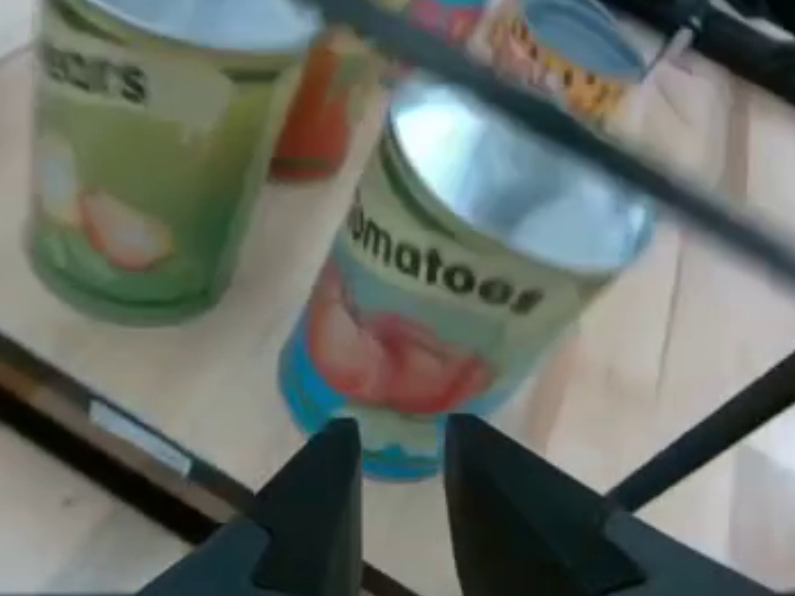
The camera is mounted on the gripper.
- how far left right up down to get on the tomato can
- 0.02 meters to the right and 0.01 meters up, then it's aligned.
- In the approach direction, what's the distance between the fingertips and the tomato can?
- 0.06 meters.
